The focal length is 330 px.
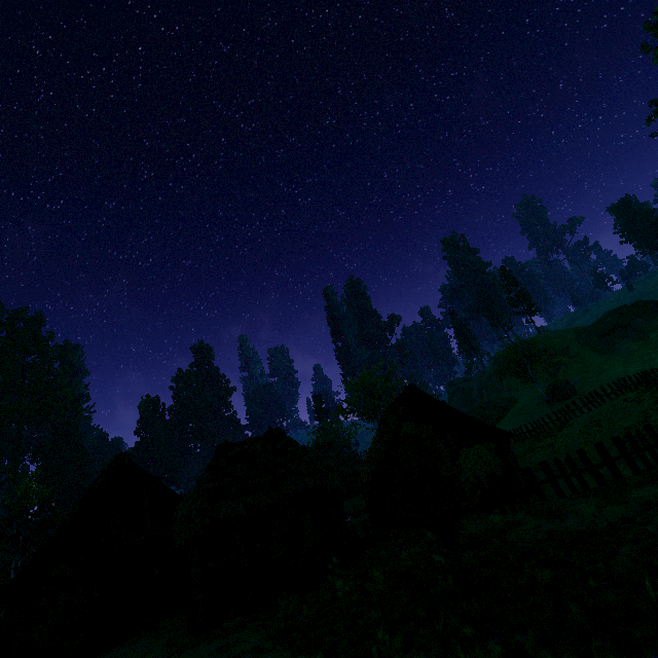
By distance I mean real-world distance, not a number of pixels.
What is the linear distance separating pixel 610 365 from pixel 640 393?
3375 centimetres

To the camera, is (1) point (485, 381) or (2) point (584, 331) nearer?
(2) point (584, 331)

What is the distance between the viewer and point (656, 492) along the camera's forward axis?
880 centimetres

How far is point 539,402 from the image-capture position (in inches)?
1932

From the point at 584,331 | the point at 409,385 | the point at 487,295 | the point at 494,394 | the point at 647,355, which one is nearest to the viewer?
the point at 409,385

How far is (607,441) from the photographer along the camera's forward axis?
2211 cm

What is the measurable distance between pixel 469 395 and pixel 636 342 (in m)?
31.5

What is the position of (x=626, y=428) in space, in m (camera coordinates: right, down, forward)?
(18.93, 6.31, 20.92)

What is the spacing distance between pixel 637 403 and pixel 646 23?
199ft

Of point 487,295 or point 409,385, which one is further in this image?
point 487,295

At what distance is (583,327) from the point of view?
2306 inches

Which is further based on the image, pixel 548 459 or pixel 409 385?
pixel 548 459

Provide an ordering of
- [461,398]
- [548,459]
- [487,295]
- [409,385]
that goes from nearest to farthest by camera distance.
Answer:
1. [409,385]
2. [548,459]
3. [461,398]
4. [487,295]

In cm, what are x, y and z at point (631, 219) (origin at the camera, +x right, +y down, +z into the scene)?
(6730, -2434, 7312)

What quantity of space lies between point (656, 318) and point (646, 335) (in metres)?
4.91

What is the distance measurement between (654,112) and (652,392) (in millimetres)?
47629

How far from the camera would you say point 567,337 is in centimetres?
5822

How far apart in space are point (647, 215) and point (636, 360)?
47.2 m

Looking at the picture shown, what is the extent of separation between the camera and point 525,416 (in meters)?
47.4

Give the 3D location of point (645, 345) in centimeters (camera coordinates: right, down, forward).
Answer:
(4528, 243, 4712)

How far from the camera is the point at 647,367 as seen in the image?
40375 mm

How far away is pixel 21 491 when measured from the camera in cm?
3728

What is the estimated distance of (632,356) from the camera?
4641 centimetres
